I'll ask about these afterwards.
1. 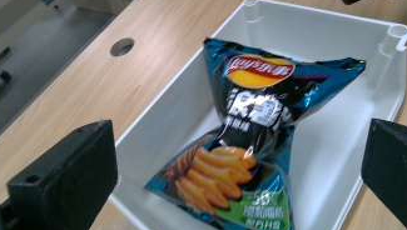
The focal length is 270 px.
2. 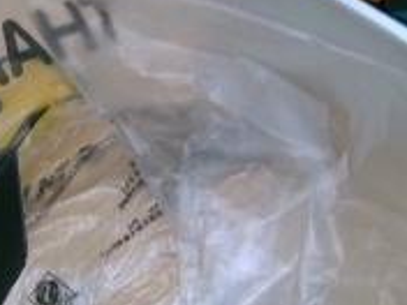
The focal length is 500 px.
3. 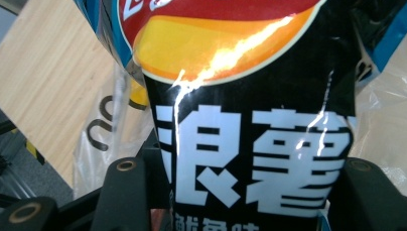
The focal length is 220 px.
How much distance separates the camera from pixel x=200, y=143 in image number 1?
0.233 m
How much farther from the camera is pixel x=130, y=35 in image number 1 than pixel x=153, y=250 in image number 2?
0.299 m
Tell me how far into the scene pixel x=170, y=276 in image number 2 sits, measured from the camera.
0.216 m
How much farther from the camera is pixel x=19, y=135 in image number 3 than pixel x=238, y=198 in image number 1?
0.964 m
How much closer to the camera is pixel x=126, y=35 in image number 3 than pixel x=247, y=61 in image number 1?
0.183 m
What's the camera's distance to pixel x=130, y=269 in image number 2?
0.221 m
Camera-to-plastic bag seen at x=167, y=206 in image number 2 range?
0.220 m
